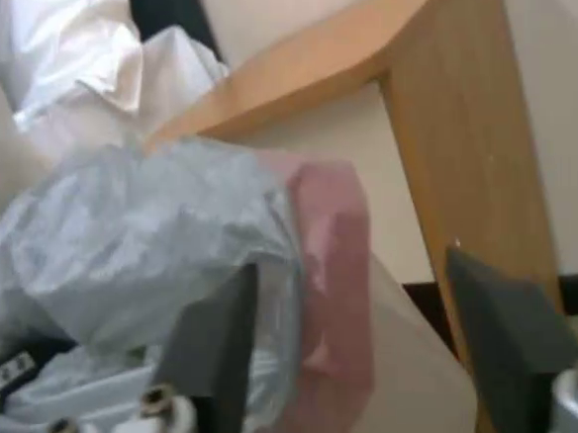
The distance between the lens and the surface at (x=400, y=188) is 40.6cm.
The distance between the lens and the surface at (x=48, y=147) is 64.1cm.
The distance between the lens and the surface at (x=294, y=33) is 79.3cm.
